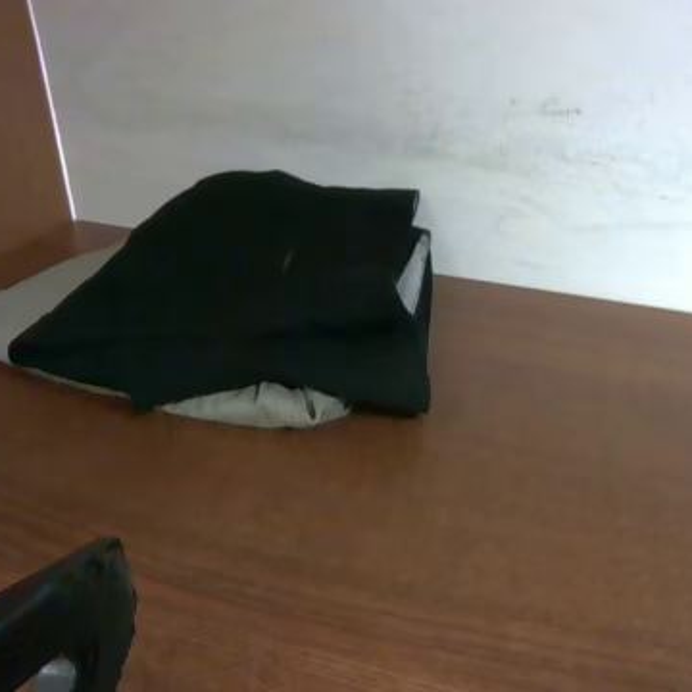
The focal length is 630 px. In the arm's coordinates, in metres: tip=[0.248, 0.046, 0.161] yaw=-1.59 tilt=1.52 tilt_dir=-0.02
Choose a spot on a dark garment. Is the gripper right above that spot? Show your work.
Dark garment: pixel (243, 296)
Spot straight below the gripper: below the picture
Offset right in the picture ≈ -0.136 m
Offset up in the picture ≈ 0.347 m
Picture right, in the arm's axes = (cos(yaw), sin(yaw)) = (cos(-1.59), sin(-1.59)) = (-0.019, -1.000)
Picture up, in the arm's axes = (-sin(yaw), cos(yaw)) = (1.000, -0.019)
Move = offset right × picture right + offset up × picture up = -0.136 × (-0.019, -1.000) + 0.347 × (1.000, -0.019) = (0.350, 0.129) m
Target = tip + move = (0.248, 0.046) + (0.350, 0.129) = (0.598, 0.175) m
Distance to move = √(0.350² + 0.129²) = 0.373 m
Lined up (within 0.02 m)? 0.373 ≥ 0.02, so no
